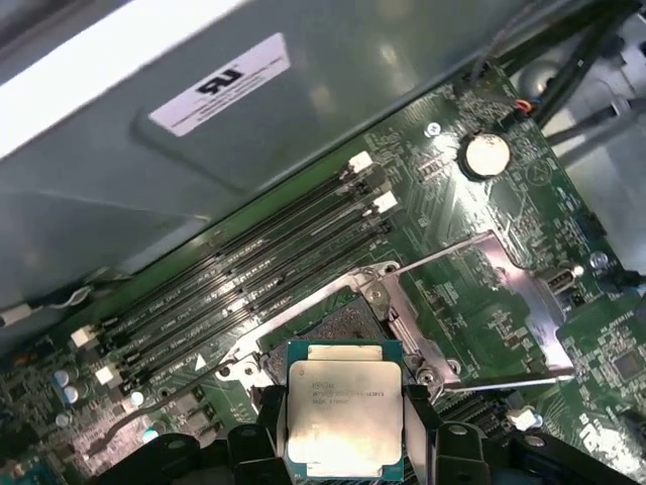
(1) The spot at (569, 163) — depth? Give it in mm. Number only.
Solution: 205
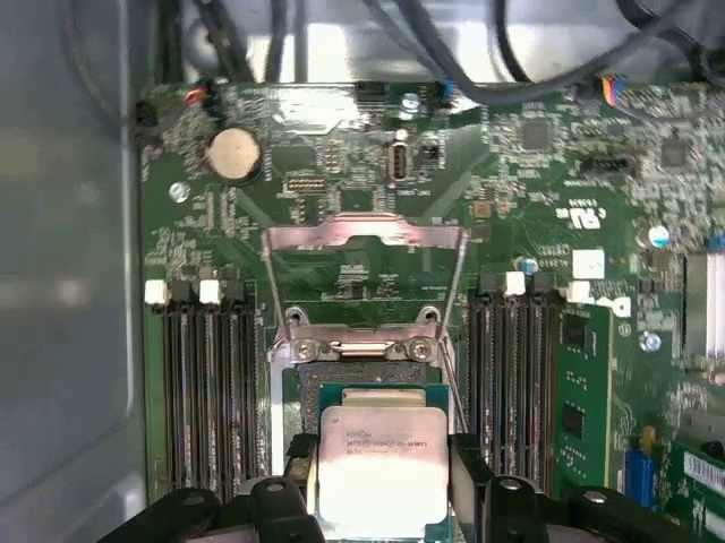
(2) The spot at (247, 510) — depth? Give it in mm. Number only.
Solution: 104
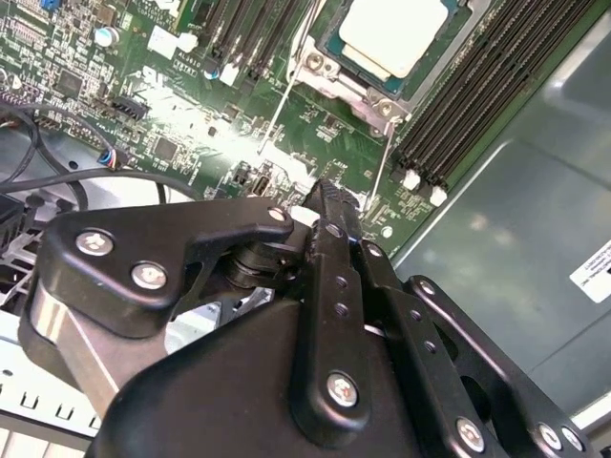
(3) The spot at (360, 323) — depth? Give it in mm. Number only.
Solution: 81
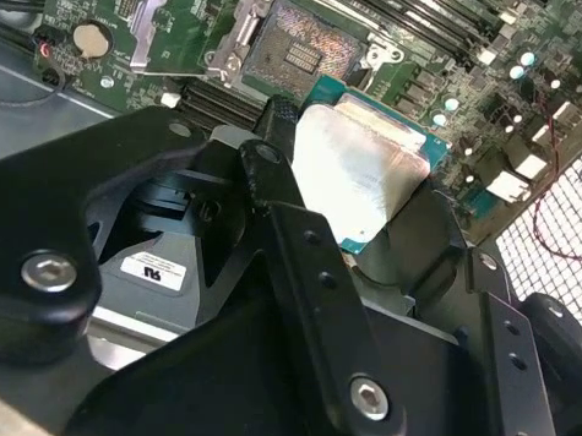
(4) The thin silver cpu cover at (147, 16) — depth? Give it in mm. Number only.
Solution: 224
